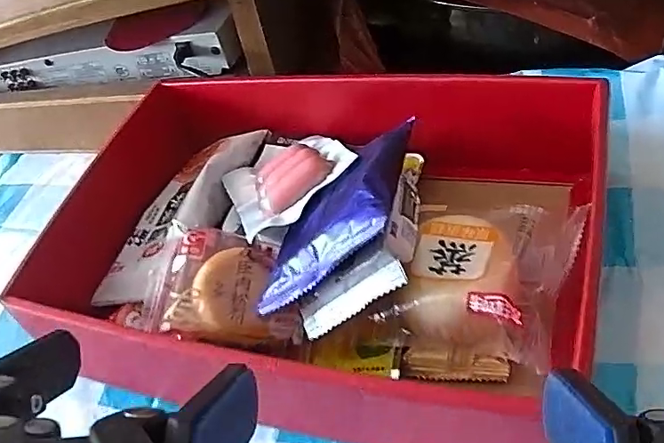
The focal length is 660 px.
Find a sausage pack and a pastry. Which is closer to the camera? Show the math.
Sausage pack: pixel (291, 173), depth ≈ 33.9 cm
Pastry: pixel (464, 267), depth ≈ 27.9 cm
Comparison: 27.9 < 33.9
Closer: pastry
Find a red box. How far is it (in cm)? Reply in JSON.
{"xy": [322, 405], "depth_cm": 25.7}
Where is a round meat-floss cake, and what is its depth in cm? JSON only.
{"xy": [215, 289], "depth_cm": 30.0}
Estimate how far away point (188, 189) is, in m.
0.39
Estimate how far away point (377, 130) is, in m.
0.38
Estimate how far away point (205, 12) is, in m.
0.46
